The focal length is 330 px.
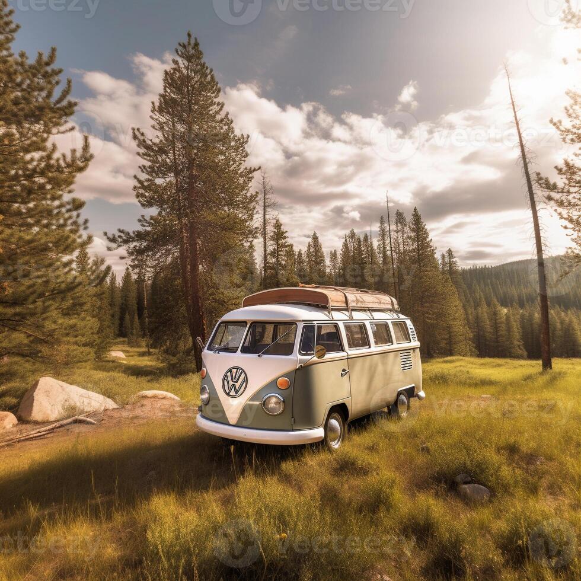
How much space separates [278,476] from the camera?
505 centimetres

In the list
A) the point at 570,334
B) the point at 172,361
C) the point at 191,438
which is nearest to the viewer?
the point at 191,438

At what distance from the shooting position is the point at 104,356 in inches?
1237

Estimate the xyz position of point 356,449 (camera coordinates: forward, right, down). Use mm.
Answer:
(5902, 1187, 2874)

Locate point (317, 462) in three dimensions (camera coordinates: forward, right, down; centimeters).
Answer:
(534, 44, 281)

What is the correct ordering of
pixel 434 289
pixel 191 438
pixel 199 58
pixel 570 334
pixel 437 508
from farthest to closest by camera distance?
pixel 570 334, pixel 434 289, pixel 199 58, pixel 191 438, pixel 437 508

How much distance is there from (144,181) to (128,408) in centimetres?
1096

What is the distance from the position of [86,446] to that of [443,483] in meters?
6.71

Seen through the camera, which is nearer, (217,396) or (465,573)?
(465,573)

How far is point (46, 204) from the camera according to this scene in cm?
1074

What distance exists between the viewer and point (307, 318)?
18.7 feet

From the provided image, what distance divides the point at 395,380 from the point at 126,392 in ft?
36.3

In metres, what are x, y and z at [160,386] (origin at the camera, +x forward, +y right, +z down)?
(15.37, -6.11, 4.52)

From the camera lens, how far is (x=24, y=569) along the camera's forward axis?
320 centimetres

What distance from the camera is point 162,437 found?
726cm

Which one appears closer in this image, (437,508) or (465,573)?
(465,573)

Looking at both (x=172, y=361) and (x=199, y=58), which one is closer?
(x=199, y=58)

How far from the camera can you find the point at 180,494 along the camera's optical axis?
4621 millimetres

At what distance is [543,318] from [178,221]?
19751 millimetres

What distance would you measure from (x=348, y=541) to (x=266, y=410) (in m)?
2.12

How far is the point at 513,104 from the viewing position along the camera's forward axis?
61.2 ft

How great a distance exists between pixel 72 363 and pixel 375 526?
13.0 metres

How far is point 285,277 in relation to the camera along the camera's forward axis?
2806cm
